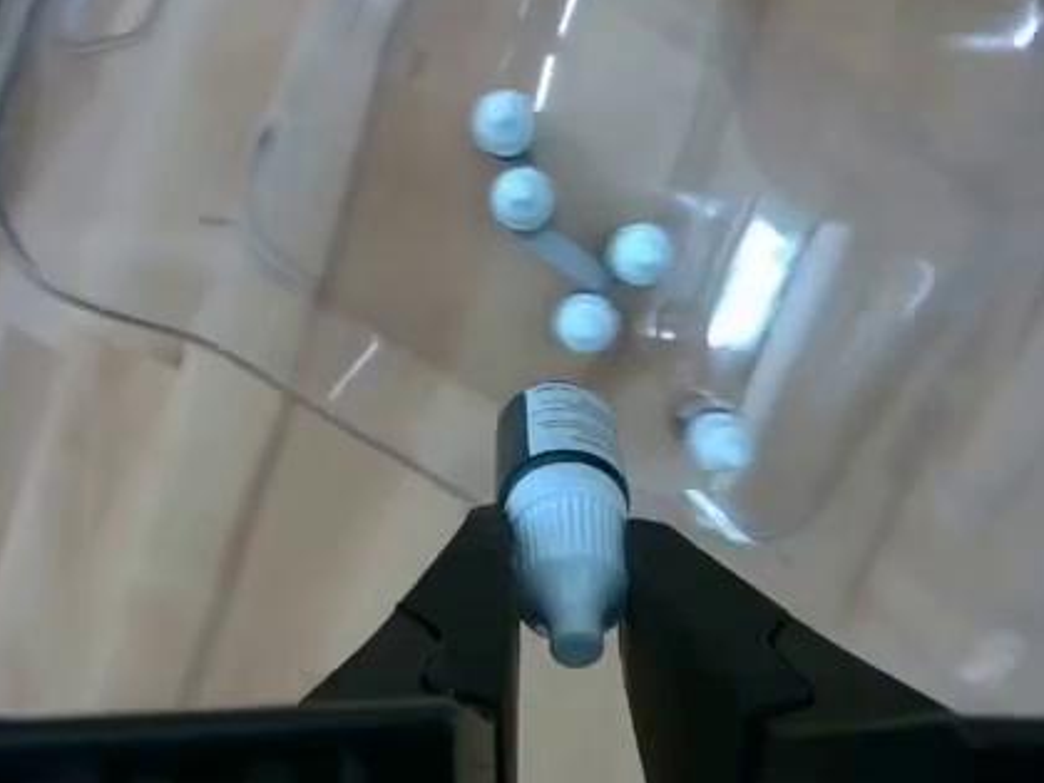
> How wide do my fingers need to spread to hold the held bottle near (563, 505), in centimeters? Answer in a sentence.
To grasp the held bottle near (563, 505), the gripper must open about 1.4 centimeters.
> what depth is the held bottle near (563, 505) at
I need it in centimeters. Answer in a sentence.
The held bottle near (563, 505) is at a depth of 9.8 centimeters.
